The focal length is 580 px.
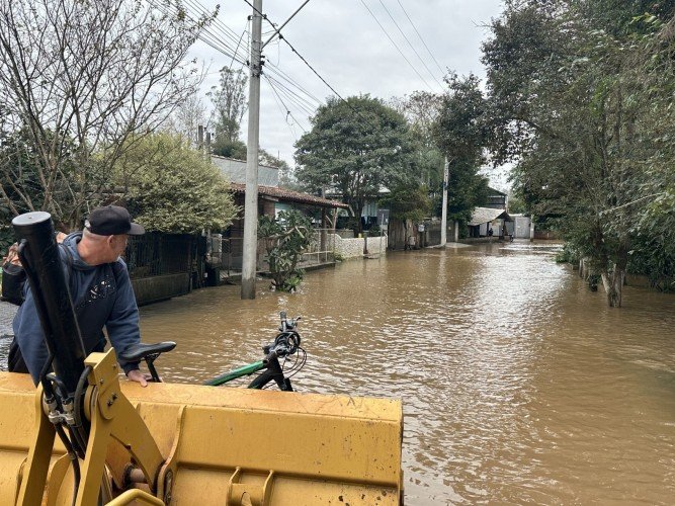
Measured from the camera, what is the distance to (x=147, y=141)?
489 inches

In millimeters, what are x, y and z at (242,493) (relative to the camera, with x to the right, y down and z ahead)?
(-438, 1105, 2650)

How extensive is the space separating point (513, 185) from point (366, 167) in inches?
381

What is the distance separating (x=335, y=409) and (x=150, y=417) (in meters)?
0.94

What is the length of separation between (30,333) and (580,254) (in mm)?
13279

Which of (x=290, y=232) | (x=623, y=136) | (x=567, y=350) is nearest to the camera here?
(x=567, y=350)

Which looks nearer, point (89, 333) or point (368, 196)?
point (89, 333)

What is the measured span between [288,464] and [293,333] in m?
1.11

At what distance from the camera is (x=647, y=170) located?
7.34 meters

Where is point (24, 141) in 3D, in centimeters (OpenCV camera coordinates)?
(-447, -160, 815)

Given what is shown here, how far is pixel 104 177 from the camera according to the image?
8949mm

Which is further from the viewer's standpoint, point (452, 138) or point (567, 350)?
point (452, 138)

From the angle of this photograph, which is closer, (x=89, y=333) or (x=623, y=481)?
(x=89, y=333)

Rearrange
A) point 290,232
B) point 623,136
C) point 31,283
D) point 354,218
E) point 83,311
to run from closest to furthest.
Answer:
point 31,283 < point 83,311 < point 623,136 < point 290,232 < point 354,218

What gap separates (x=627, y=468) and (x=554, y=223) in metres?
11.1

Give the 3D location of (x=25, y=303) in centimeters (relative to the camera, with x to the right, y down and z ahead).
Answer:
(-153, 25, 280)

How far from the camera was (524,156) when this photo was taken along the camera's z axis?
16.5m

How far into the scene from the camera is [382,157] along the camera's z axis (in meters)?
32.9

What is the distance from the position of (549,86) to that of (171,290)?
1049 centimetres

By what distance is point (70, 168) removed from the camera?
8.71 metres

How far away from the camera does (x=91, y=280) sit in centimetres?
306

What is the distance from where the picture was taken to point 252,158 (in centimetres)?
1379

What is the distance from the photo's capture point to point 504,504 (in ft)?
13.7
